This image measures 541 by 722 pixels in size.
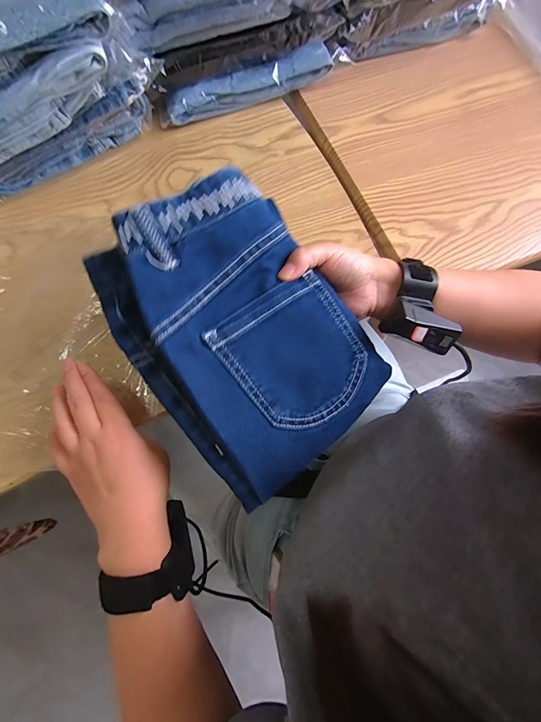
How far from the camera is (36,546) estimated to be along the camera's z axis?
97.4 cm

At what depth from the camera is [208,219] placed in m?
0.264

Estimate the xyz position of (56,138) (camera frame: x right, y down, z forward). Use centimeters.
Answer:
(-25.0, -26.0, 38.5)

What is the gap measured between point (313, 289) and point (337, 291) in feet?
0.099

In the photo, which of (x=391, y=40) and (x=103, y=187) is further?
(x=391, y=40)

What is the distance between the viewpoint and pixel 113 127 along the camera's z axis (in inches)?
17.26

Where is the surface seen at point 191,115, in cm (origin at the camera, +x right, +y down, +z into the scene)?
(-11.2, -34.8, 46.7)

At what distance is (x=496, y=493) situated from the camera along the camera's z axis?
0.587 ft

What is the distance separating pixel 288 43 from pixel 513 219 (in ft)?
1.210

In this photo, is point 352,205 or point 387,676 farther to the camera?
point 352,205

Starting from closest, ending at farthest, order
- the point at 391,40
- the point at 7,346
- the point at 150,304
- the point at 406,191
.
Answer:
1. the point at 150,304
2. the point at 7,346
3. the point at 406,191
4. the point at 391,40

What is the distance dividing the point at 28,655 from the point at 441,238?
1.386 meters

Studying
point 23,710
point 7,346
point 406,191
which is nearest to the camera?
point 7,346

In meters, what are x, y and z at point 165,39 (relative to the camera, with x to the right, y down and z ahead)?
(-0.126, -0.385, 0.396)

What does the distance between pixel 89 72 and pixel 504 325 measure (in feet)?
1.602

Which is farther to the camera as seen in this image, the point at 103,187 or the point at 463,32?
the point at 463,32

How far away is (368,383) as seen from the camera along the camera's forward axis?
0.988 ft

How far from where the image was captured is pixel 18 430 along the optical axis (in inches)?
13.08

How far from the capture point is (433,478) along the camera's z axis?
0.216 meters

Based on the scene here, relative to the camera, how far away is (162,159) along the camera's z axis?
0.455 m

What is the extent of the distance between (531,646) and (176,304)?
269 mm

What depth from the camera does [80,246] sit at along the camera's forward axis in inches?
14.81

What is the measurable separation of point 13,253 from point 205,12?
1.179 ft
